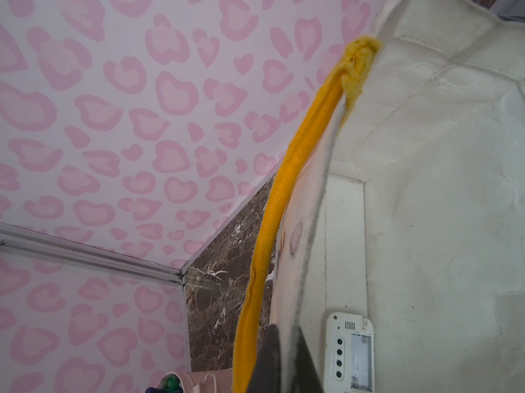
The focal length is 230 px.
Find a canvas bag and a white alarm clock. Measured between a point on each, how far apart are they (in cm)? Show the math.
Canvas bag: at (461, 232), depth ≈ 23.9 cm
White alarm clock: at (351, 360), depth ≈ 25.9 cm
Gap across the image ≈ 17.6 cm
Depth gap = 25.9 - 23.9 = 2.0 cm
Total distance = sqrt(gap across the image^2 + depth gap^2) = sqrt(17.6^2 + 2.0^2) = 17.7 cm
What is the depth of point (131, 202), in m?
0.510
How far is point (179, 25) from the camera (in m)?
0.366
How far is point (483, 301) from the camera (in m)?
0.217
